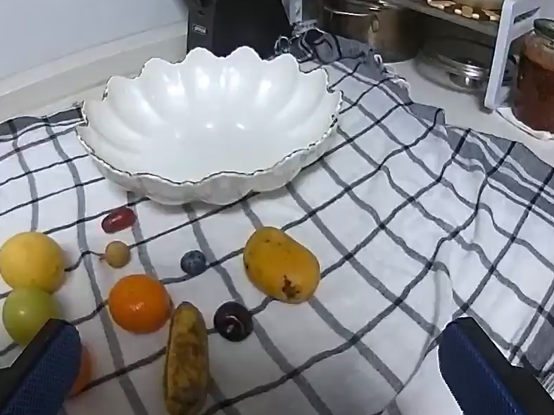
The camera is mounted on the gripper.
- In this photo, which edge of the green apple faces toward the jar: right or left?
- right
- Reading the picture downward from its upper edge, which comes last, the jar or the spotted banana?
- the spotted banana
- In a depth map where nearer surfaces are rendered brighter, which of the lemon or the jar would appear darker?
- the jar
- Which direction word would guide someone correctly about where the spotted banana is relative to the green apple, right or left?
- right
- Treating the image as a 2D array with row 0 at the bottom, is the green apple in a lower-numbered row than the jar?
- yes
- If detections are sorted by top-left-origin y in descending order, which comes first, the lemon or the spotted banana?
- the spotted banana
